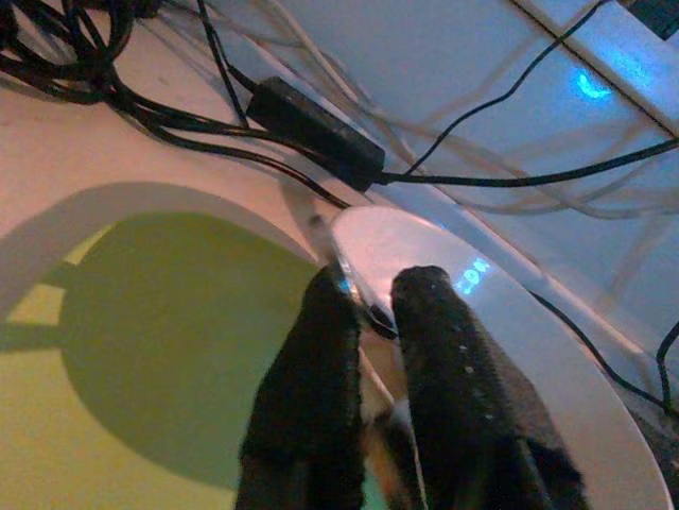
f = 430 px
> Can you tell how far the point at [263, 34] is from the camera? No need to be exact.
Looking through the camera, the point at [263, 34] is about 40 cm away.
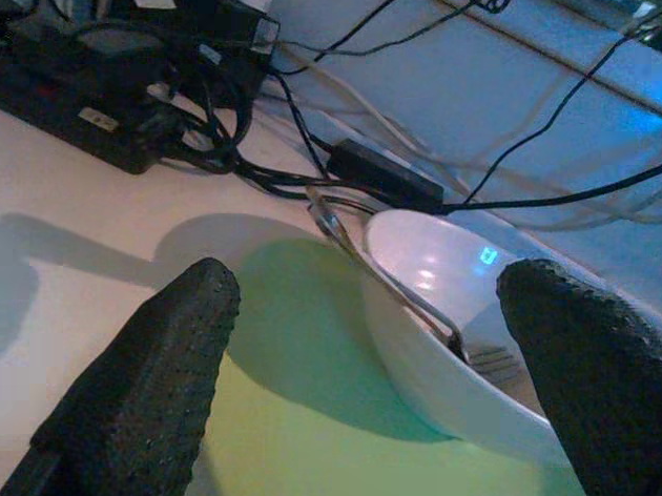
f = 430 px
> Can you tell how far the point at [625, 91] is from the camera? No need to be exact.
Looking through the camera, the point at [625, 91] is about 38 cm away.
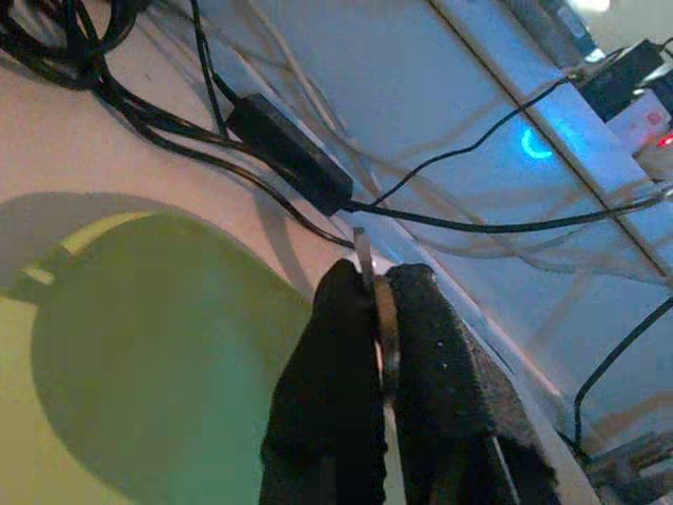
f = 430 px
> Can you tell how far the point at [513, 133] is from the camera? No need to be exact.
Looking through the camera, the point at [513, 133] is about 38 cm away.
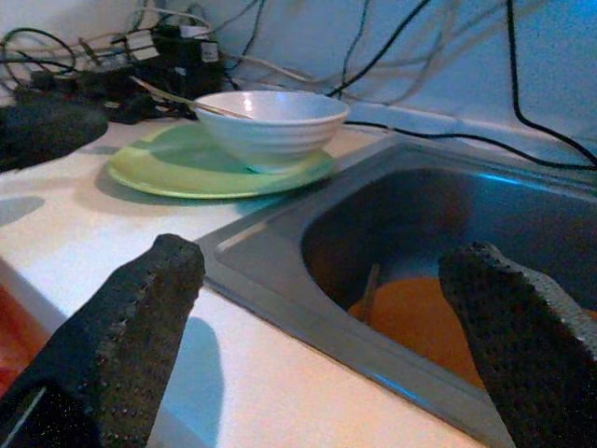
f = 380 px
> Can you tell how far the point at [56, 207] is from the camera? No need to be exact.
Looking through the camera, the point at [56, 207] is about 31 cm away.
